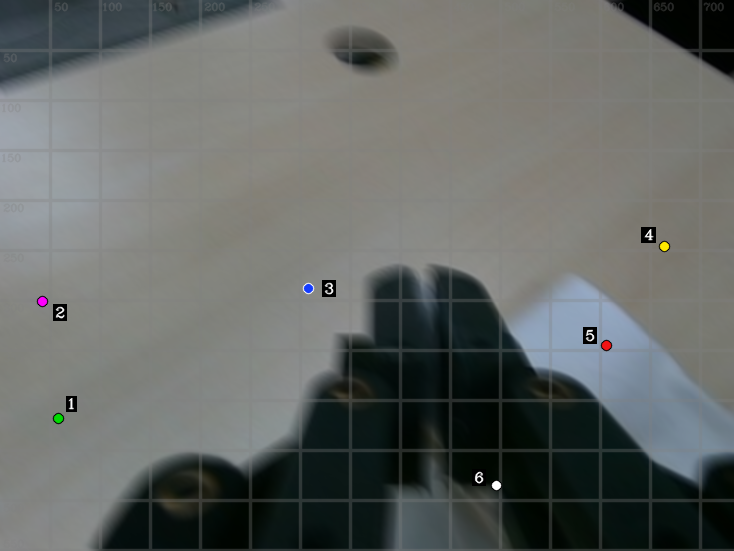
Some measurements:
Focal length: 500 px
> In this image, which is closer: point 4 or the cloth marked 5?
cloth marked 5
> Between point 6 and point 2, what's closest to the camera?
point 6
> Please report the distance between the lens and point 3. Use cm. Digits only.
26.2
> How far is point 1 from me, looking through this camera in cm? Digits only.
21.6
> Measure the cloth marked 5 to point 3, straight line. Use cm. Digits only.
15.2
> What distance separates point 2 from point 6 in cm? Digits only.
24.3
